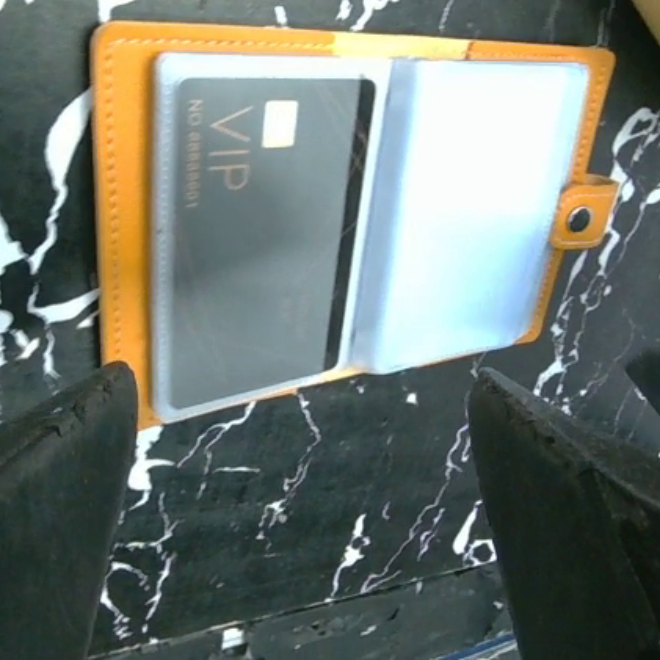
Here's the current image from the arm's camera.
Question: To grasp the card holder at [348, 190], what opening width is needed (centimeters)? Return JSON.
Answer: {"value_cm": 9.8}

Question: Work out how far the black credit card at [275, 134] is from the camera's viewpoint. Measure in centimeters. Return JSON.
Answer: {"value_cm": 16.1}

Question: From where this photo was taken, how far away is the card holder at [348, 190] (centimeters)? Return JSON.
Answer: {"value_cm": 17.8}

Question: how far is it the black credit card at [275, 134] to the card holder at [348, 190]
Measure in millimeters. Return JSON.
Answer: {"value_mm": 27}

